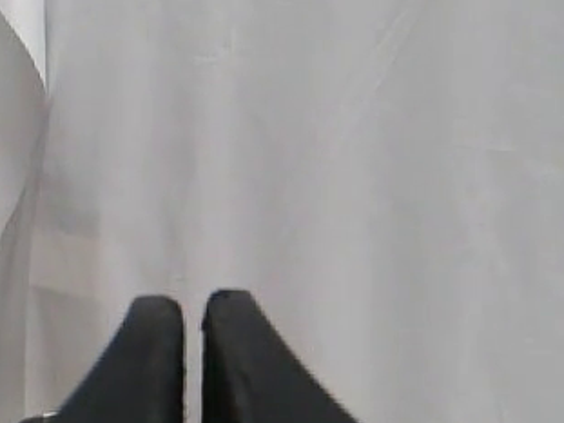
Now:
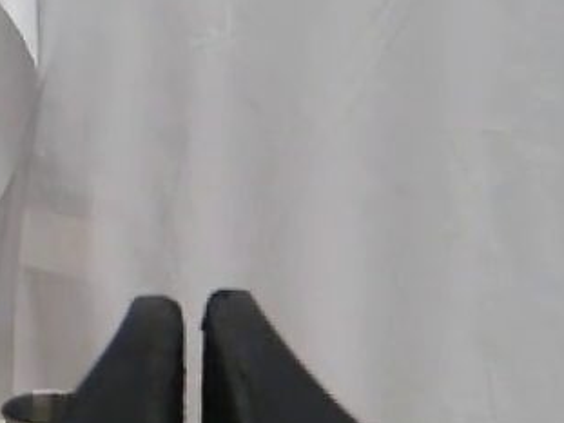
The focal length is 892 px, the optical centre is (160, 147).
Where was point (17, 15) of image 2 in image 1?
[24, 32]
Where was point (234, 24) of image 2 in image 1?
[241, 43]
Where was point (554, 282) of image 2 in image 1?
out of view
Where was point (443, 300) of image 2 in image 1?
[454, 319]
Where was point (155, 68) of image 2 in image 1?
[162, 87]
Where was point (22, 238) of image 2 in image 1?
[32, 257]
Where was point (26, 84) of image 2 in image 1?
[34, 103]
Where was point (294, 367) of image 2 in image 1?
on the gripper
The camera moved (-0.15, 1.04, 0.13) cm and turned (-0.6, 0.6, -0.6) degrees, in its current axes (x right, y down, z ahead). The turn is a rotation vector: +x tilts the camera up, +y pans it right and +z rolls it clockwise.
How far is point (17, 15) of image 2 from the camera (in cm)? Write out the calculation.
Match in image 1: (24, 32)
Lens distortion: small
Corrected for the turn = (24, 32) rotated by (0.6, -0.6, 0.6) degrees = (15, 21)
Parallax in y = 21 - 15 = 6 px, too small to triangulate
Depth: about 100.8 cm
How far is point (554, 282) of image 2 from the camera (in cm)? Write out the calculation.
Match in image 1: out of view, so can't triangulate
Depth: about 72.4 cm
